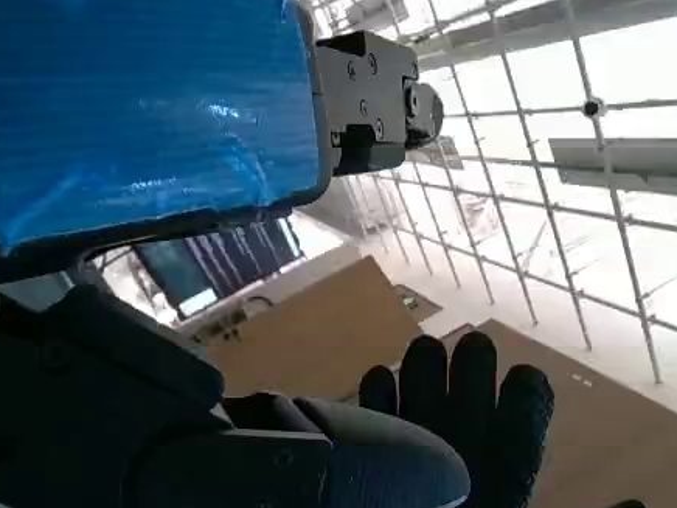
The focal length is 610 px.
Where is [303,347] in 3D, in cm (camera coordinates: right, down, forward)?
(-22.9, 61.4, 396.7)

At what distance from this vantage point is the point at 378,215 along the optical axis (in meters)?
5.702

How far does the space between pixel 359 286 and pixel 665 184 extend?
203.3 centimetres

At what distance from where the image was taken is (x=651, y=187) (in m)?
3.022

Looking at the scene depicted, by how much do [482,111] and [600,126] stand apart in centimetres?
104.3

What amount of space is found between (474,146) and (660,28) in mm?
1776

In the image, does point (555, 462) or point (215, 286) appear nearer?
point (215, 286)

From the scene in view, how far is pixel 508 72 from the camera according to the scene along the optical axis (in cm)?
356.5

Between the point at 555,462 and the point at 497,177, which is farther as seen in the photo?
the point at 497,177

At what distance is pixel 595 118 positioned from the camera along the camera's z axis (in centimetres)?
312.4

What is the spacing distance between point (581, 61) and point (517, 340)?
1424mm

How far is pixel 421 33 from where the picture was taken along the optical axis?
4.221 meters

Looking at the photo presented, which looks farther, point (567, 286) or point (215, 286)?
point (567, 286)

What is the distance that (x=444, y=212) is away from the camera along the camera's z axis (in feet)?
16.511

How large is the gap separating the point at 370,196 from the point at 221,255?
4357mm

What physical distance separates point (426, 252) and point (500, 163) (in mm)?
1403

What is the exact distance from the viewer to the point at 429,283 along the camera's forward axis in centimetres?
494.1

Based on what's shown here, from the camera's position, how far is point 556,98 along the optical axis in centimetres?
337.6

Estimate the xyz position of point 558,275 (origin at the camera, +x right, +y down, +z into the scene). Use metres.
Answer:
(1.436, 0.146, 3.999)

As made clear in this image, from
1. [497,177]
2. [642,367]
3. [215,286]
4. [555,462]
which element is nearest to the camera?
[215,286]

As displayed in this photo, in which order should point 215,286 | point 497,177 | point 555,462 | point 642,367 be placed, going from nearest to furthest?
point 215,286
point 555,462
point 642,367
point 497,177

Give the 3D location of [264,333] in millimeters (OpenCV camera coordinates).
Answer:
(-503, 542, 4123)

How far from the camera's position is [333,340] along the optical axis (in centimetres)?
395.4
